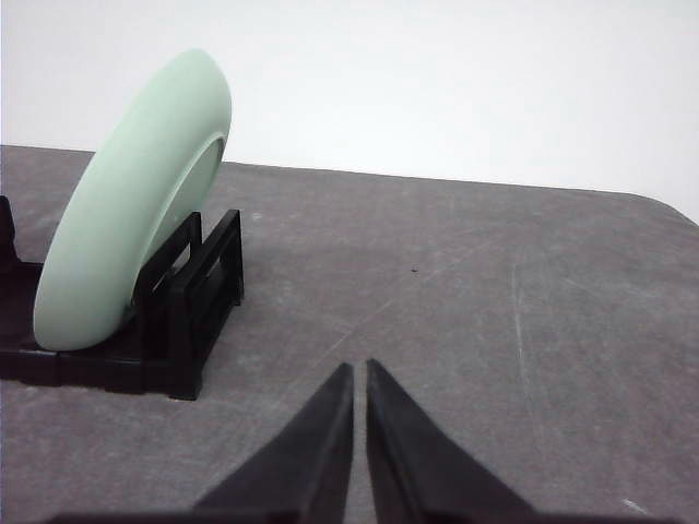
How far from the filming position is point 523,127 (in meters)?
0.686

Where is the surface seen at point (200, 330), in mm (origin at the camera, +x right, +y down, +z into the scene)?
(-98, 43, 306)

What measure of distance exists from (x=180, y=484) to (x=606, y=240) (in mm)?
501

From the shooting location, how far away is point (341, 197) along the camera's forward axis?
0.621 m

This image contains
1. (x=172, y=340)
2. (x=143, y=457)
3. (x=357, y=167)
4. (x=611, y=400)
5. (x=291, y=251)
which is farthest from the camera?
(x=357, y=167)

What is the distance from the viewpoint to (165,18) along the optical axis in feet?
2.086

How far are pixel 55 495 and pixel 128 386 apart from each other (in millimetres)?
71

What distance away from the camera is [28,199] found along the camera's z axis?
540mm

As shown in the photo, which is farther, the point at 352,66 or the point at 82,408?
the point at 352,66

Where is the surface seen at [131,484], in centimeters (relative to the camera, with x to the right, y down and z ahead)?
(-11.2, 11.0, 24.5)

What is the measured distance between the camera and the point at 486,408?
1.017 feet

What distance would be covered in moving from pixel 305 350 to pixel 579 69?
21.46 inches

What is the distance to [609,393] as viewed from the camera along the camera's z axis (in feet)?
1.088

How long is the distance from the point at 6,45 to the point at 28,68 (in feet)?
0.127

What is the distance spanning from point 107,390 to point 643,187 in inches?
28.59

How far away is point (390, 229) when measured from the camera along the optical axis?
1.782 ft

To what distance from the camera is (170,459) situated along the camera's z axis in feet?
0.854

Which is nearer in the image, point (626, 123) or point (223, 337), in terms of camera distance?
point (223, 337)

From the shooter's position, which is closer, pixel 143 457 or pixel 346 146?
pixel 143 457

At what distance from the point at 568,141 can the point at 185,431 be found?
0.627 m

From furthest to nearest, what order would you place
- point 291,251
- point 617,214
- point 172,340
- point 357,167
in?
point 357,167, point 617,214, point 291,251, point 172,340

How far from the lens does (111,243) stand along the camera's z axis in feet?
0.744

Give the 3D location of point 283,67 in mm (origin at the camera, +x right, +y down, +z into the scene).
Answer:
(-101, -257, 659)
